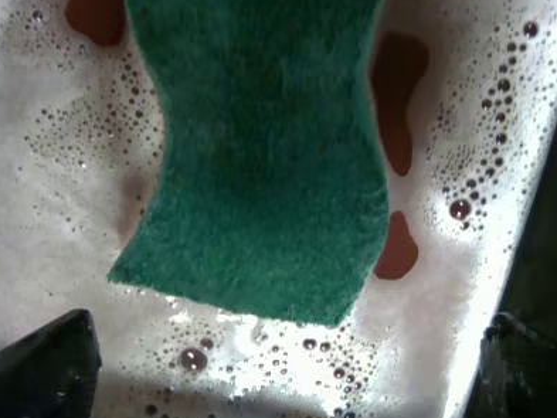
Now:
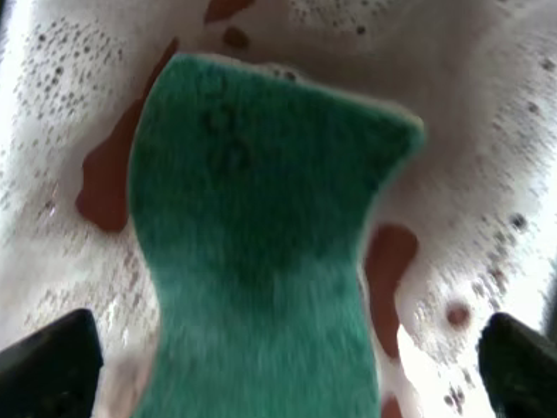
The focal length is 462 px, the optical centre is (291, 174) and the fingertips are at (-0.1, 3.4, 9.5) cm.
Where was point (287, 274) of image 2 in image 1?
[295, 62]
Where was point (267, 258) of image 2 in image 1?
[274, 41]
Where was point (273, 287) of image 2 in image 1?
[282, 74]
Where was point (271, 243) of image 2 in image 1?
[278, 25]
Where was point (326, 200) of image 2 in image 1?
out of view
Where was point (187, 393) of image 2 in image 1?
[196, 193]
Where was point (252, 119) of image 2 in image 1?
out of view
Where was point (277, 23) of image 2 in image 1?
out of view
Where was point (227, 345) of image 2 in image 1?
[235, 136]
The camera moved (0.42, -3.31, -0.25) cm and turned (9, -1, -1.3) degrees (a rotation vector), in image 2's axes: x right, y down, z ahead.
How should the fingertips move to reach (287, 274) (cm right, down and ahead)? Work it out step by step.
Match in image 1: (295, 62)
Lens distortion: small
With the camera's turn undone = (295, 62) rotated by (-9, 1, 1.3) degrees = (305, 137)
Parallax in y = 137 - 274 = -137 px
Pixels from centre = 137 - 174 = -37 px
Depth = (focal length * move down - pixels from centre * move ahead) / parallax = (462 * (-3.31) - (-37) * (-0.25)) / (-137) = (-1529.22 - 9.25) / (-137) = -1538.47 / (-137) = 11.2 cm
Right of the camera = (x - centre x) * depth / focal length = (287 - 291) * 11.2 / 462 = -0.1 cm
Down from the camera = (y - centre y) * depth / focal length = (274 - 174) * 11.2 / 462 = 2.4 cm
Offset = (right, down, depth) - fingertips = (-0.1, 2.4, 11.2) - (-0.1, 3.4, 9.5) = (0.0, -1.0, 1.7) cm
Between the fingers? no
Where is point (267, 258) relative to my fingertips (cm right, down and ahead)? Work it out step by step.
Match in image 1: (274, 41)
Lens distortion: small
With the camera's turn undone = (274, 41) rotated by (-9, 1, 1.3) degrees = (285, 117)
Parallax in y = 117 - 258 = -141 px
Pixels from centre = 117 - 174 = -57 px
Depth = (focal length * move down - pixels from centre * move ahead) / parallax = (462 * (-3.31) - (-57) * (-0.25)) / (-141) = (-1529.22 - 14.25) / (-141) = -1543.47 / (-141) = 10.9 cm
Right of the camera = (x - centre x) * depth / focal length = (267 - 291) * 10.9 / 462 = -0.6 cm
Down from the camera = (y - centre y) * depth / focal length = (258 - 174) * 10.9 / 462 = 2.0 cm
Offset = (right, down, depth) - fingertips = (-0.6, 2.0, 10.9) - (-0.1, 3.4, 9.5) = (-0.5, -1.4, 1.4) cm
Between the fingers? no
